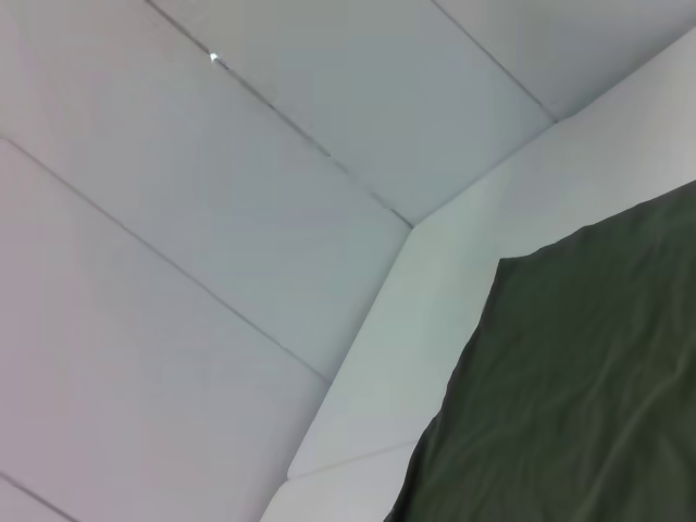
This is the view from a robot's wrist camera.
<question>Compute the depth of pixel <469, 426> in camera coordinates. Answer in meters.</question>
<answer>0.652</answer>
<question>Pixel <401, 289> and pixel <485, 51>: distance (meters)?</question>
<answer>0.412</answer>
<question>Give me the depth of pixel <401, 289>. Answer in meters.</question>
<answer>1.151</answer>
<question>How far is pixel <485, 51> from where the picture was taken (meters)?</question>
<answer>1.031</answer>
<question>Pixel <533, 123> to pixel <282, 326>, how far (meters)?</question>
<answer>0.545</answer>
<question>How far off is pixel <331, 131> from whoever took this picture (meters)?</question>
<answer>1.274</answer>
